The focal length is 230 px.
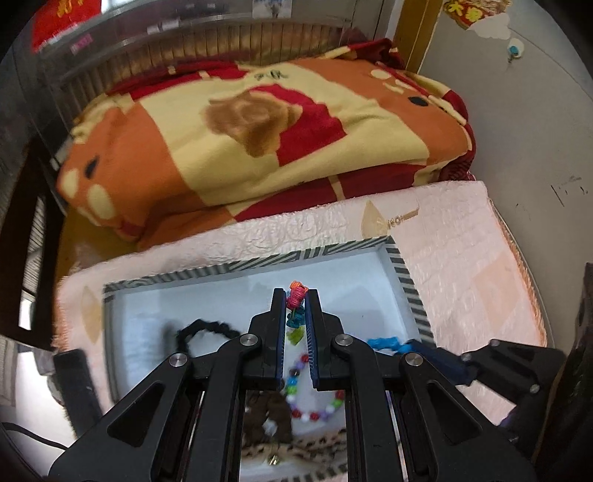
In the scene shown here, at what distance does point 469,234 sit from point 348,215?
0.238m

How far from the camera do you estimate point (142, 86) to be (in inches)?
10.34

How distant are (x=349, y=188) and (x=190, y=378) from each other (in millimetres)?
274

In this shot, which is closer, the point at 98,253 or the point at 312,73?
the point at 98,253

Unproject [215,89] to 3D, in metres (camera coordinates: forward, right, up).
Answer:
(0.244, -0.106, 0.207)

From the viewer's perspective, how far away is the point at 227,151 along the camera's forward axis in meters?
0.191

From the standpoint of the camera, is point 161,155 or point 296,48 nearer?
point 161,155

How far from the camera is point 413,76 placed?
1.174ft

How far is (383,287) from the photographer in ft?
0.816

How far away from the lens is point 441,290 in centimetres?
25.8

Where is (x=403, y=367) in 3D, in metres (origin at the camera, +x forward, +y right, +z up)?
(0.063, 0.037, -0.042)

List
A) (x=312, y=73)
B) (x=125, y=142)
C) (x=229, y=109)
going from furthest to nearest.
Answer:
(x=312, y=73), (x=229, y=109), (x=125, y=142)

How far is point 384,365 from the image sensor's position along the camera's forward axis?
6.9 centimetres

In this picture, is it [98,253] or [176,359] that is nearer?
[176,359]

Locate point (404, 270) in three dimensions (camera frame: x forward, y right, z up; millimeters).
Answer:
(227, 119, -30)

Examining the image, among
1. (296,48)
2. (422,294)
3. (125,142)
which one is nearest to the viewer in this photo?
(125,142)

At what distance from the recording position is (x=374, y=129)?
0.232 metres

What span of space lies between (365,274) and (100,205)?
293 mm

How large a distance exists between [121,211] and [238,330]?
164mm

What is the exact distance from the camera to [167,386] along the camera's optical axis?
0.172 feet

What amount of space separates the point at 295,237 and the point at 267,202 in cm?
5.1

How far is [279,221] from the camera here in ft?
0.799

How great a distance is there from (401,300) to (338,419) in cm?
14.6
